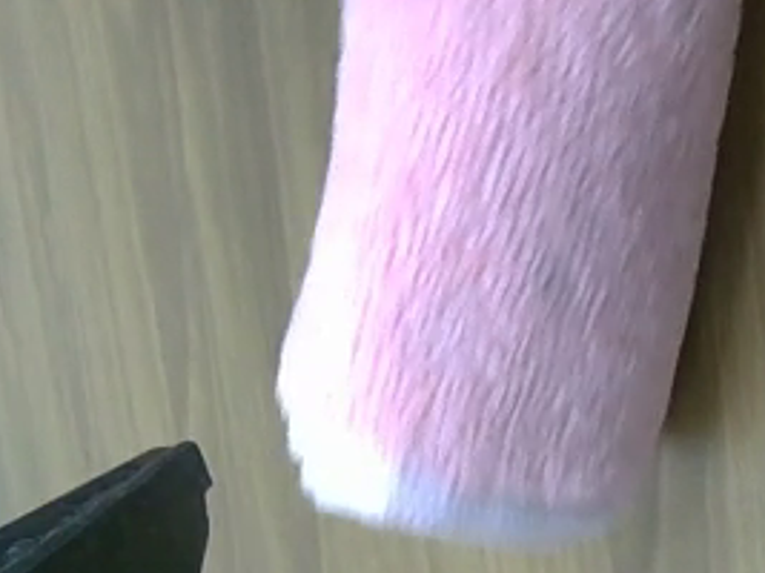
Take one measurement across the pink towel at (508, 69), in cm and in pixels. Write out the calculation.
Physical size ≈ 6.9 cm
Edge pixels: (345, 41), (723, 107)
Apparent size = √((723 − 345)² + (107 − 41)²) = 384 px
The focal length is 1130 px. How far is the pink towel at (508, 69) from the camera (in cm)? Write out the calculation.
Depth = focal length × physical size ÷ apparent size = 1130 × 6.9 ÷ 384 = 20.3 cm
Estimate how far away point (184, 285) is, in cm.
40.5
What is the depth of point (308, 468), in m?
0.21
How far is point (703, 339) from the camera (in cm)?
24.5
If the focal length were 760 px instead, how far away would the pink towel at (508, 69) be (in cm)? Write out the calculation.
Depth = focal length × physical size ÷ apparent size = 760 × 6.9 ÷ 384 = 13.7 cm
